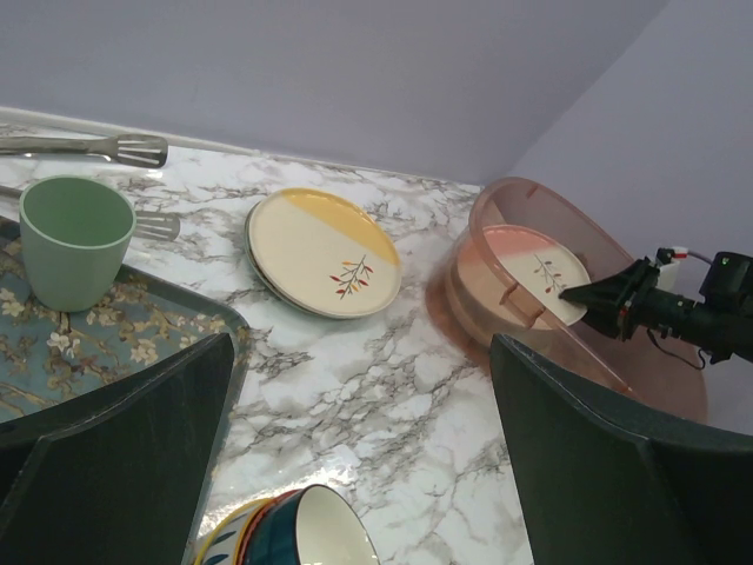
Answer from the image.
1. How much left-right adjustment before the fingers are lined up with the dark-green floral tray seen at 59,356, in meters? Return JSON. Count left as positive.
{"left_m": 0.265}
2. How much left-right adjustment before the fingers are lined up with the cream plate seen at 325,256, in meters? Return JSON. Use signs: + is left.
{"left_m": 0.062}
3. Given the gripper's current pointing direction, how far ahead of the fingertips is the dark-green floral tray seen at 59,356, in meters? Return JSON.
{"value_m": 0.122}
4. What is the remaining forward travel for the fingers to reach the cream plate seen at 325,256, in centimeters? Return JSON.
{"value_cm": 32.4}
